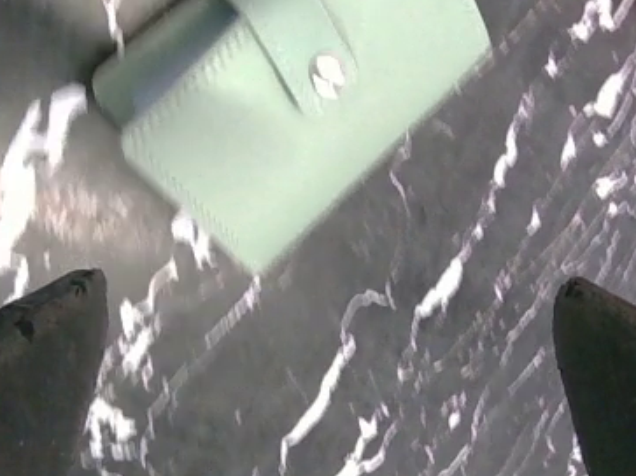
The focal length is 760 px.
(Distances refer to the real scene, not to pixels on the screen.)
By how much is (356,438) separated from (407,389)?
0.030 meters

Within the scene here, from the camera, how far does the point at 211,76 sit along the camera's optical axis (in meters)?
0.186

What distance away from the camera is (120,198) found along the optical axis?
0.705ft

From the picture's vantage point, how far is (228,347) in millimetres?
263

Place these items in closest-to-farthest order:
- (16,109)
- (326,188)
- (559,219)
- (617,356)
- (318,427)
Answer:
1. (617,356)
2. (16,109)
3. (326,188)
4. (318,427)
5. (559,219)

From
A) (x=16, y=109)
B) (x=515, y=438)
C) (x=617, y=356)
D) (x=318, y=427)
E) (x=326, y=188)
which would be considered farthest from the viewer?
(x=515, y=438)

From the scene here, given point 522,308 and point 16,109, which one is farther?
point 522,308

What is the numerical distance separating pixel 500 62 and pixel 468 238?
0.244 feet

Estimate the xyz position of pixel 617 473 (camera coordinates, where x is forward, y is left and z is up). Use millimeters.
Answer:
(117, -46, -36)

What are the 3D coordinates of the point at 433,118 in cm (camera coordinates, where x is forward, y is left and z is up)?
(26.8, -4.1, 4.3)

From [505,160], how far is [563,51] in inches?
1.89

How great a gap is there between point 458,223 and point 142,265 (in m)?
0.132

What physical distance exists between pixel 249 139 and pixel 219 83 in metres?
0.019

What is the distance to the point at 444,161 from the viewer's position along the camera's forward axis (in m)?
0.281

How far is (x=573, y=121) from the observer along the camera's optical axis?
0.316 meters

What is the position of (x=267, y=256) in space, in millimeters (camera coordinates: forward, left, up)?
(230, 15, -5)

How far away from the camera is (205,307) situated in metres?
0.250

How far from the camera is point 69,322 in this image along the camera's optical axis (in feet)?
0.432

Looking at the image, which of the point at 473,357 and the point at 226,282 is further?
the point at 473,357

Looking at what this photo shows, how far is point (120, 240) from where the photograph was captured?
0.221m

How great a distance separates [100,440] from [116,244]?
0.072 metres

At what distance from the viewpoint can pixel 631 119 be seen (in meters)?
0.339
